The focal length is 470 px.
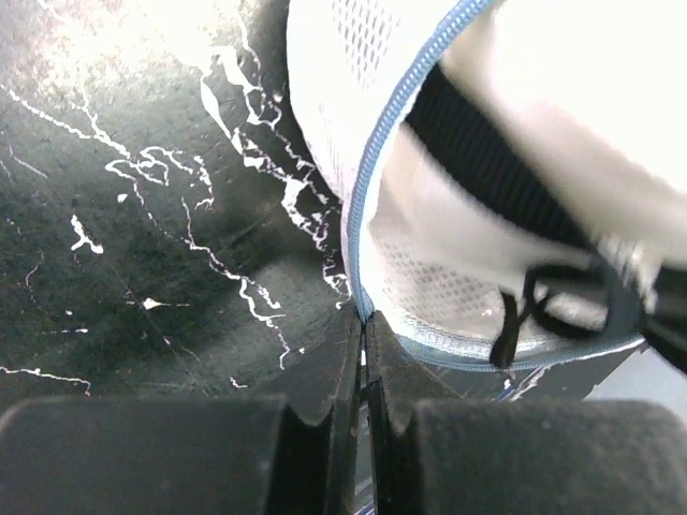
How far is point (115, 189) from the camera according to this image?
0.576ft

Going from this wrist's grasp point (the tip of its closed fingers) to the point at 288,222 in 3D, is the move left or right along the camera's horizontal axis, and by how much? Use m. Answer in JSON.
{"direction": "left", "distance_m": 0.030}

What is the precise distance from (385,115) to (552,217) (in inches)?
1.64

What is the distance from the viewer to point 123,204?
7.00 inches

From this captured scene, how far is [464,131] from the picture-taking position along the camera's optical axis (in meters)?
0.10

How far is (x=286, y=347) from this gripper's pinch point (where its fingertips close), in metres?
0.08

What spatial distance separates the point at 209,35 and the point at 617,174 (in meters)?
0.15

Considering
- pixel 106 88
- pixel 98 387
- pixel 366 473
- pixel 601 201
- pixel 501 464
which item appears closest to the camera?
pixel 501 464

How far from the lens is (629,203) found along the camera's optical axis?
0.08 meters

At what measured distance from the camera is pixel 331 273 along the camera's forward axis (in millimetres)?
219

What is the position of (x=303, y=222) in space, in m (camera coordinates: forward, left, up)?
(0.208, 0.017, 0.015)

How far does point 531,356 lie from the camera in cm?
13.4

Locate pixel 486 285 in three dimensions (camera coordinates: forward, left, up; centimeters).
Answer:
(12.5, -3.9, -0.8)

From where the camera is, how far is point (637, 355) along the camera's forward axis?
34.2cm

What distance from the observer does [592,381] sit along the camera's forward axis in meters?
0.32

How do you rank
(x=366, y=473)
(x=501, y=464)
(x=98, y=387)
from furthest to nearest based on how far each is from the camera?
1. (x=366, y=473)
2. (x=98, y=387)
3. (x=501, y=464)

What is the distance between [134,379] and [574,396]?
28.4 centimetres

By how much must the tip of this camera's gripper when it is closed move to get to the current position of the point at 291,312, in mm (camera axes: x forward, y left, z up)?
(66, 30, -6)

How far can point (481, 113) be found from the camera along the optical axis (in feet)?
0.29

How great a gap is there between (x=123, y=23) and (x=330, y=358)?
143 millimetres

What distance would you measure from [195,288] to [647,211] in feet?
0.54

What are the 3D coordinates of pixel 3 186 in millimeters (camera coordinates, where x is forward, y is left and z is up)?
(162, 114, 24)

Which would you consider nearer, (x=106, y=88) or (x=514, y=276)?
(x=514, y=276)

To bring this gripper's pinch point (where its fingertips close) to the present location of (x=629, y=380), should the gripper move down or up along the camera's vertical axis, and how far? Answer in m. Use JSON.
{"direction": "down", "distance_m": 0.076}

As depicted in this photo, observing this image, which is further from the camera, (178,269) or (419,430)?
(178,269)

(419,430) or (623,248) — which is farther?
(623,248)

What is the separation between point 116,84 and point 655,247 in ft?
0.57
